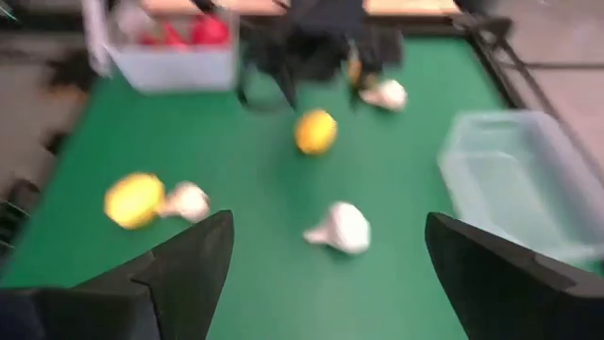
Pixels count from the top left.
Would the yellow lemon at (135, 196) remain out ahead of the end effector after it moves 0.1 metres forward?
yes

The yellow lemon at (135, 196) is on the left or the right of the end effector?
With the gripper as reference, the yellow lemon at (135, 196) sits to the left.

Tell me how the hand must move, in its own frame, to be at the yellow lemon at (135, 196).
The fingertips will meet the yellow lemon at (135, 196) after a gripper-frame move of 0.209 metres left, 0.097 metres down and 0.230 metres forward.

